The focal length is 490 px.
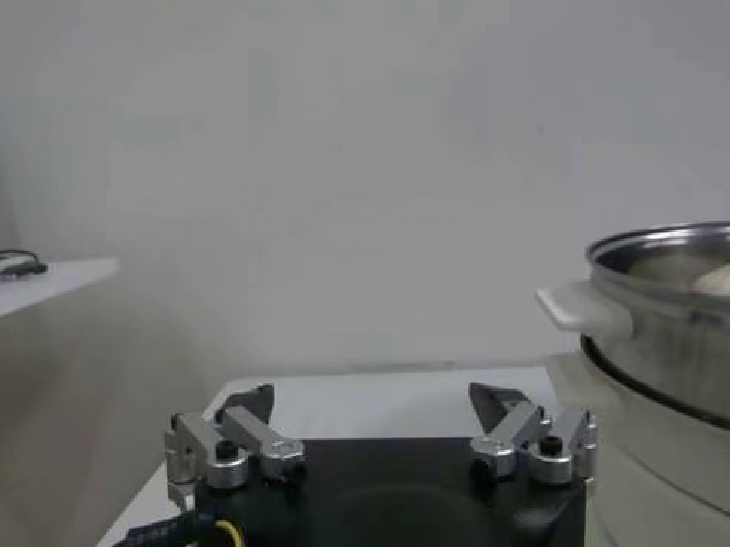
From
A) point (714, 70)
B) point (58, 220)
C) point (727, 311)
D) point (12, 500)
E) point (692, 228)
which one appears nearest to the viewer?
point (727, 311)

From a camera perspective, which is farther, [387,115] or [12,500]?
[12,500]

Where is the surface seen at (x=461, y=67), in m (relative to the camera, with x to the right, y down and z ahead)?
(0.126, -0.269, 0.644)

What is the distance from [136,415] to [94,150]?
43.0 cm

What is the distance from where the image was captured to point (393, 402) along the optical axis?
2.075 feet

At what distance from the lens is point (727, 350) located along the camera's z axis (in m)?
0.253

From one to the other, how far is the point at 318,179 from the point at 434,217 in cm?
17.2

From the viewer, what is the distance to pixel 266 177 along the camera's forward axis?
0.700 metres

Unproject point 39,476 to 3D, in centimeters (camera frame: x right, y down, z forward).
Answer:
(-58.5, 36.4, 84.5)

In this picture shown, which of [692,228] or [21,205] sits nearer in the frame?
[692,228]

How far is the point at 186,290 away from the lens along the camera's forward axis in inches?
29.39

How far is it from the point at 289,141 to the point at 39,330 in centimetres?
52.5

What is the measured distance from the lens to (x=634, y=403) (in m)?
0.307

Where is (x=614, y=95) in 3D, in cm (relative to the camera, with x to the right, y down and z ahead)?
(31.9, -22.7, 63.4)

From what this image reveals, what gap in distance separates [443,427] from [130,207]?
551mm

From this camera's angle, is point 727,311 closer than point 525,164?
Yes

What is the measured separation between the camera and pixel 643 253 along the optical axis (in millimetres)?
437

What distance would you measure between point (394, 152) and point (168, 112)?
0.331m

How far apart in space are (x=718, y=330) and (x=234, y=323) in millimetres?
628

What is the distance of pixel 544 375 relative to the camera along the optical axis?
2.202ft

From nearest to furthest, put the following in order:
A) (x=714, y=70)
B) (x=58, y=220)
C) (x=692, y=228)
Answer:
(x=692, y=228) → (x=714, y=70) → (x=58, y=220)

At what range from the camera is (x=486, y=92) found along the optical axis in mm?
648

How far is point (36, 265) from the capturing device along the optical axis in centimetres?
58.7
